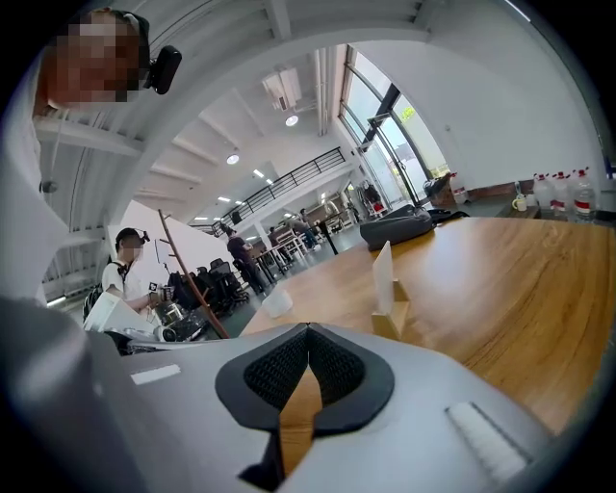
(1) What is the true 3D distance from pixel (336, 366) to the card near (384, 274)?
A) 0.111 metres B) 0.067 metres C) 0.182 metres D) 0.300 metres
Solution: C
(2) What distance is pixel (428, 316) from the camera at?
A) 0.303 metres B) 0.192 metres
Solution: B
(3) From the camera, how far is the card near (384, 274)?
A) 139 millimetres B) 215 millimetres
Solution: B
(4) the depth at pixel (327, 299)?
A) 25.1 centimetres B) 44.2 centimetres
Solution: B
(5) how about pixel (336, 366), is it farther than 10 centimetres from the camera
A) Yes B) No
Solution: B
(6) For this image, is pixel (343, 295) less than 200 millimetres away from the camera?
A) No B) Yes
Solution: A
